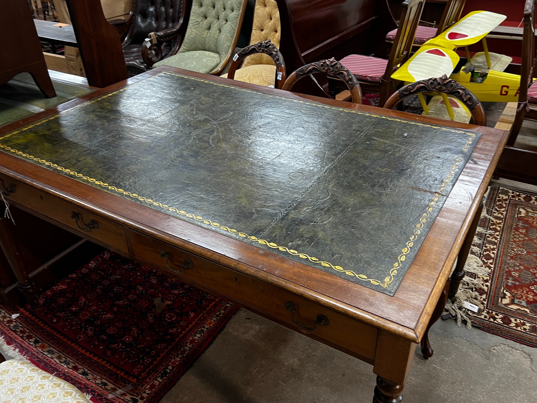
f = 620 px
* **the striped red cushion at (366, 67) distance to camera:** 13.8 ft
